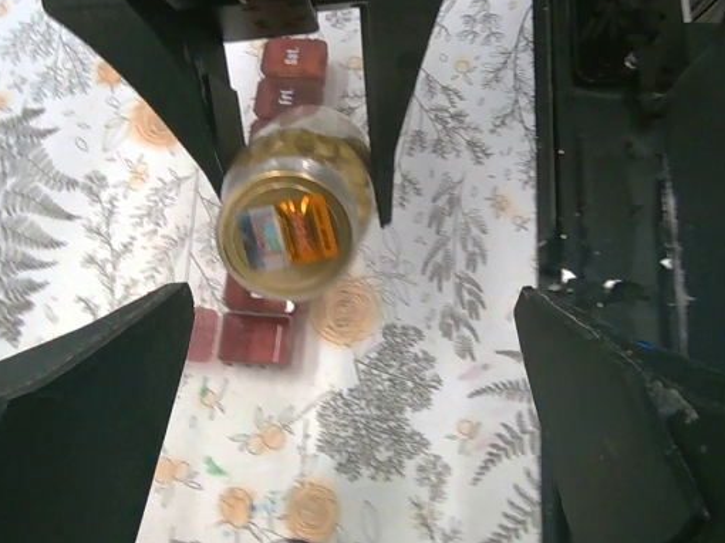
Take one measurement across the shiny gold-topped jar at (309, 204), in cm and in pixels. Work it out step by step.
Actual span ≈ 4.8 cm
Endpoints: (222, 193), (372, 212)
Span in pixels = √((372 − 222)² + (212 − 193)²) = 151 px
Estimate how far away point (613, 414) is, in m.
0.093
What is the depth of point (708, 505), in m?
0.068
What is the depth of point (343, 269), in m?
0.158
